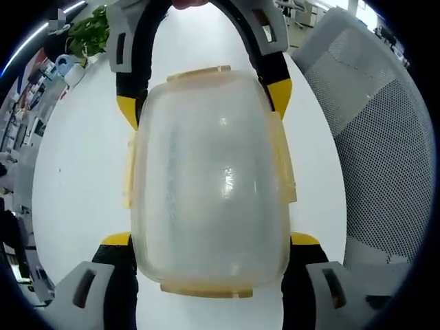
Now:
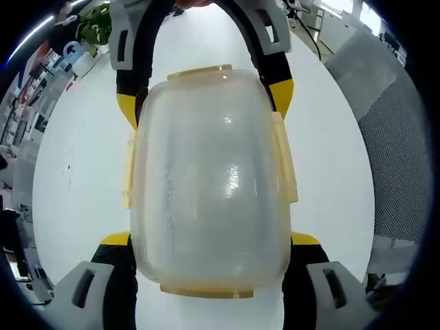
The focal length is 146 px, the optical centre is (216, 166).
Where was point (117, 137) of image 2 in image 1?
[93, 146]
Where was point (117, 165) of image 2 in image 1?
[92, 168]
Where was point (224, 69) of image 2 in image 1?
moved
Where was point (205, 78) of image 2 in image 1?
moved
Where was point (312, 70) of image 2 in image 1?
hidden
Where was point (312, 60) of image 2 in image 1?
hidden
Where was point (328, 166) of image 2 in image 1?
hidden
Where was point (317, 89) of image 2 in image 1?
hidden
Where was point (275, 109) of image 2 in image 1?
on the gripper
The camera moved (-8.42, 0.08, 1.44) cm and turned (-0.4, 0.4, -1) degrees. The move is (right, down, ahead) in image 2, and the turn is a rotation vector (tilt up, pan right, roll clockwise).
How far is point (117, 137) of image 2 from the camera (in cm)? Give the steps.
Match in image 1: (93, 146)
Lens distortion: too large to triangulate
Depth ≈ 19.7 cm
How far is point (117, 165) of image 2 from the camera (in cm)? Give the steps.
Match in image 1: (92, 168)
Lens distortion: too large to triangulate
Depth ≈ 18.3 cm
